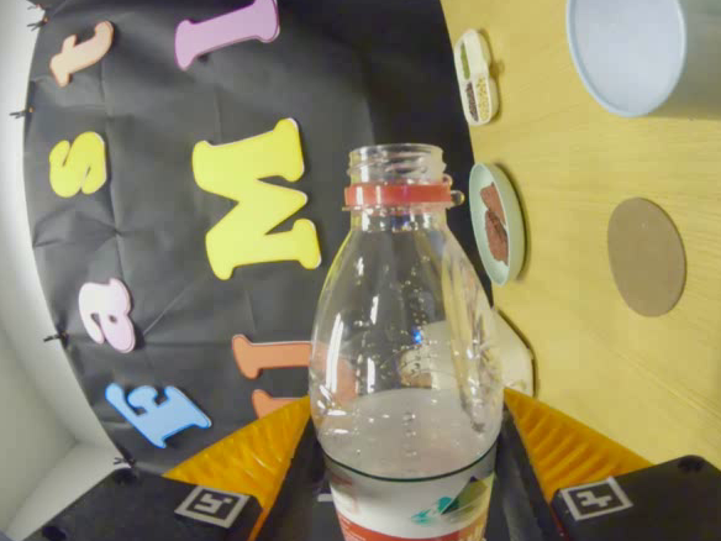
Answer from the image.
Operator: Quick one: the round brown coaster seen at (645, 257) or the small round dish seen at (498, 222), which is farther out from the camera?
Robot: small round dish
Operator: Which has the lower depth value, the light grey cup seen at (689, 35) or the little oblong dish seen at (477, 77)?
Robot: light grey cup
Operator: From the camera's viewpoint, is the spot at pixel (633, 213) closer in than the spot at pixel (366, 456)? True or false?
Robot: false
Operator: What's the distance to the spot at pixel (433, 503) from the camera position? (in cm)
Robot: 9.6
Operator: distance camera the spot at pixel (522, 22)
(in cm)
Robot: 33.3
Operator: is the camera less than 57 cm away from the spot at pixel (201, 46)
True or false?
Robot: false
Operator: As seen in the photo, which lies farther from the camera: the spot at pixel (358, 330) or the spot at pixel (301, 19)?
Robot: spot at pixel (301, 19)
